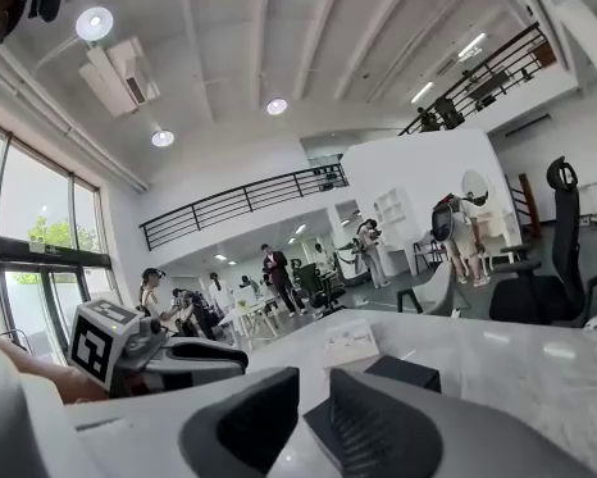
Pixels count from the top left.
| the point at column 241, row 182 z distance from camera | 5.48 m |
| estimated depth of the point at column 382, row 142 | 4.15 m |
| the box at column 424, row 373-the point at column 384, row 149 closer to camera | The box at column 424, row 373 |
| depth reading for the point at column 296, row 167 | 5.86 m |
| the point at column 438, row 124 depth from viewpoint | 4.19 m |
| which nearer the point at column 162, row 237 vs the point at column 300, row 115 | The point at column 162, row 237 |
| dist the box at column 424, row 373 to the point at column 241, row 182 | 5.86 m |
